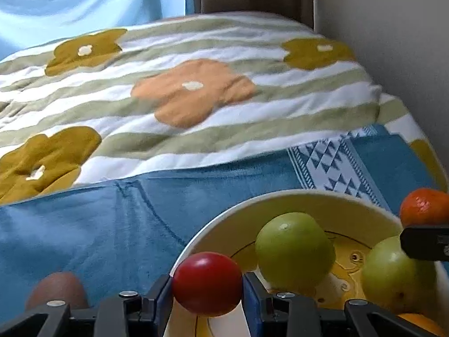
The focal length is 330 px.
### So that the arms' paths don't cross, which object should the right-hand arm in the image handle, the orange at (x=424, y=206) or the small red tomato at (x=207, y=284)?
the orange

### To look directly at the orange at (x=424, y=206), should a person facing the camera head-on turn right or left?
left

